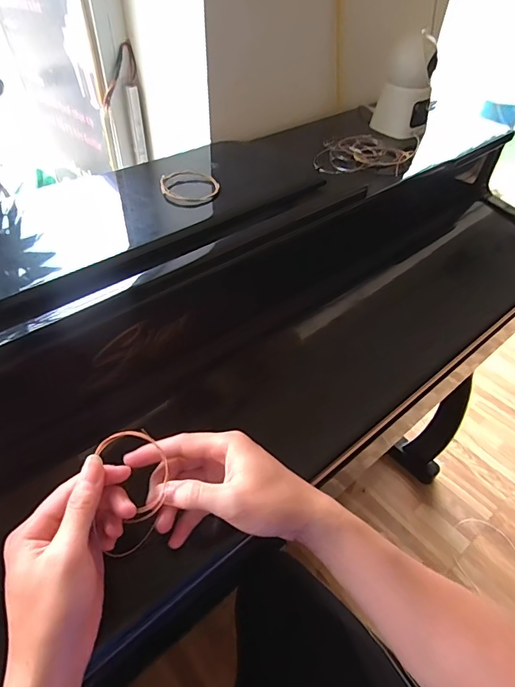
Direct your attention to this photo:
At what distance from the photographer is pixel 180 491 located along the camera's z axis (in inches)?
12.59

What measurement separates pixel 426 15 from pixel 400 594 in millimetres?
790

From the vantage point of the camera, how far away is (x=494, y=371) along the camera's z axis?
1.499m

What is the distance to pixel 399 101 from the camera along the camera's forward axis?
0.639 m

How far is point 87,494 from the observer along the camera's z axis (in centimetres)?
30.2

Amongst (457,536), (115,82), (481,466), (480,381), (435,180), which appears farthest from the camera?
(480,381)

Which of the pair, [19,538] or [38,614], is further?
[19,538]

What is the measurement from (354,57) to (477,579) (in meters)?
1.186

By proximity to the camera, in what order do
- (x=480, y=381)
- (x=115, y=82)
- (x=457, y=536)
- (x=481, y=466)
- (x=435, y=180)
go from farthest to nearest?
(x=480, y=381) > (x=481, y=466) > (x=457, y=536) > (x=435, y=180) > (x=115, y=82)

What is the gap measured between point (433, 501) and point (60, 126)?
1799mm

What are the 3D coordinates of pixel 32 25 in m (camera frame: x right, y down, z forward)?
(-0.713, -1.003, 1.361)

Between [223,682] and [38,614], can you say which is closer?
[38,614]

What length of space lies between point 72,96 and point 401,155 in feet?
4.500

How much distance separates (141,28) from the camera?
2.071 ft

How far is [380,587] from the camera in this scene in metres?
0.331

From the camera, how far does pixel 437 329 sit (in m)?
1.024

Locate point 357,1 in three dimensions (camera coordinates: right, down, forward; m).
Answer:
(0.167, -0.572, 0.721)

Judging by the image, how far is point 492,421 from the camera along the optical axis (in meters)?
1.371

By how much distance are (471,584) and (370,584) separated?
0.941 metres

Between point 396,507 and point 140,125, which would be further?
point 396,507

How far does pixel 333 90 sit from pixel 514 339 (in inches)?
50.79

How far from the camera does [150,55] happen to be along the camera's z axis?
2.150 ft

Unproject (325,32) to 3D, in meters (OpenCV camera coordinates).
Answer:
(0.103, -0.474, 0.657)
